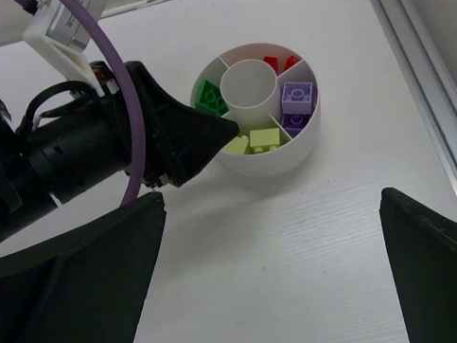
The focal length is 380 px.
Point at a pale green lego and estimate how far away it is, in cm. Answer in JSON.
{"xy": [241, 144], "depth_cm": 39.9}
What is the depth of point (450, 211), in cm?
43.3
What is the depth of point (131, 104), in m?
0.251
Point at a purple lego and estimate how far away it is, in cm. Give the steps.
Pixel: (296, 99)
Endpoints: (282, 98), (312, 98)
Size in pixels = 312 - 282 = 30 px
Physical size: about 3.4 cm
Distance = focal length * physical size / size in pixels = 380 * 3.4 / 30 = 43.1 cm
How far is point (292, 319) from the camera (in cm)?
40.5
